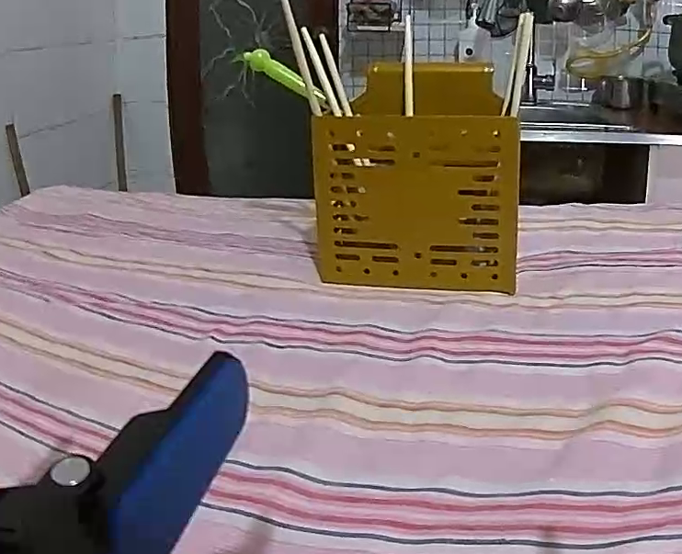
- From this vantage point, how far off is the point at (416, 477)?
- 23.8 cm.
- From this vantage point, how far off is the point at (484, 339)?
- 33.8 cm.
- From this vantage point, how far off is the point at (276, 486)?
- 24.0 cm.
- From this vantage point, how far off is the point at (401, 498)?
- 22.7 cm.
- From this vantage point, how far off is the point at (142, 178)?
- 200.3 cm.
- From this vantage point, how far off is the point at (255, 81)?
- 177.5 cm.
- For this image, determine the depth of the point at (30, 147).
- 151.3 cm.
